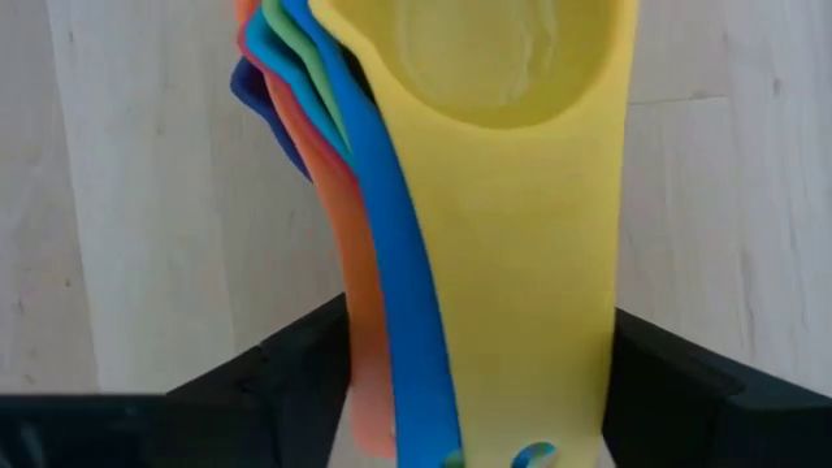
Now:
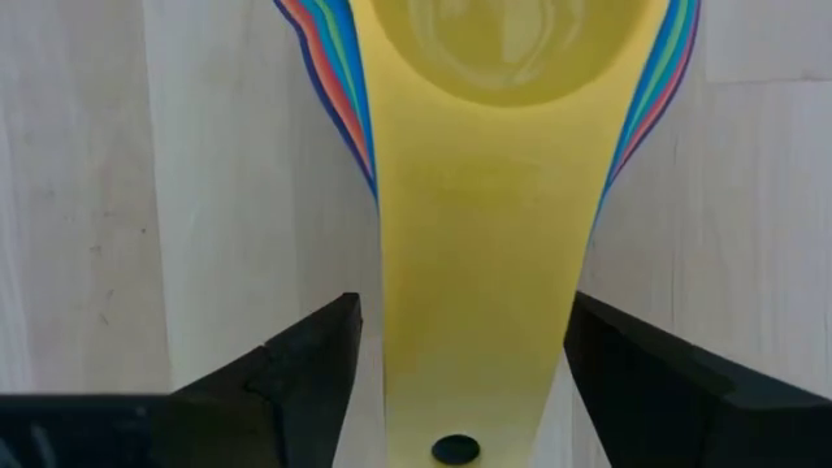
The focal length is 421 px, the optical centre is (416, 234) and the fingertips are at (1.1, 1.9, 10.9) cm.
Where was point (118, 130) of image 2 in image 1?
[36, 186]
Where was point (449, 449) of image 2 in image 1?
out of view
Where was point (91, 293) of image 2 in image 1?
[14, 353]
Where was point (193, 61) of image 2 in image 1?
[113, 112]
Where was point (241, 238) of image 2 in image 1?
[170, 280]
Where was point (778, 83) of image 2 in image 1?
[668, 103]
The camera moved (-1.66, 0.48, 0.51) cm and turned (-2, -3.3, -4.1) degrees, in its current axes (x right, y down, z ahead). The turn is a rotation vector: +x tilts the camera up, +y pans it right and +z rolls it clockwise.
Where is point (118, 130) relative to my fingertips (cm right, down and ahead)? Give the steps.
Same point in image 1: (36, 186)
Lens distortion: small
Without the rotation = (36, 186) rotated by (2, 3.3, 4.1) degrees = (81, 149)
Disparity in x = 81 − 118 = -37 px
Pixels from centre = 81 − 416 = -335 px
Depth = (focal length × move right − pixels from centre × move ahead) / disparity = (421 × (-1.66) − (-335) × 0.51) / (-37) = (-698.86 − (-170.85)) / (-37) = -528.01 / (-37) = 14.3 cm
Right of the camera ≈ -10.3 cm
Down from the camera ≈ -3.6 cm
From the fingertips = (right, down, depth) − fingertips = (-10.3, -3.6, 14.3) − (1.1, 1.9, 10.9) = (-11.4, -5.5, 3.4) cm
Between the fingers? no
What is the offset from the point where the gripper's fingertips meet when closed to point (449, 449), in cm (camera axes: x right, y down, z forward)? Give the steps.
Same point in image 1: out of view, so can't triangulate
Depth ≈ 9.4 cm
Right of the camera = (x − centre x) × depth / focal length = (449 − 416) × 9.4 / 421 = 0.7 cm
Down from the camera = (y − centre y) × depth / focal length = (449 − 234) × 9.4 / 421 = 4.8 cm
From the fingertips = (right, down, depth) − fingertips = (0.7, 4.8, 9.4) − (1.1, 1.9, 10.9) = (-0.4, 2.9, -1.5) cm
Between the fingers? no
